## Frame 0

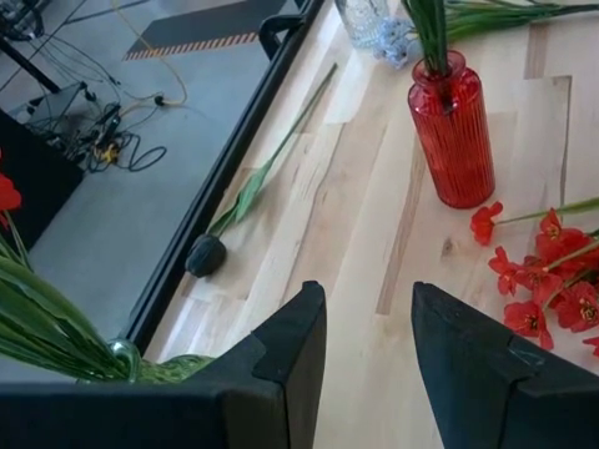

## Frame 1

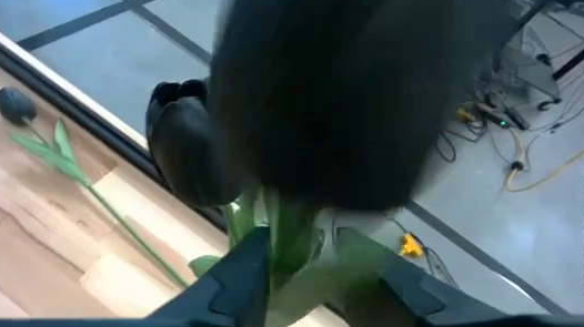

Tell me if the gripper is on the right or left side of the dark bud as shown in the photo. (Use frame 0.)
Right
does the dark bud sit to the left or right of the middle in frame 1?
Left
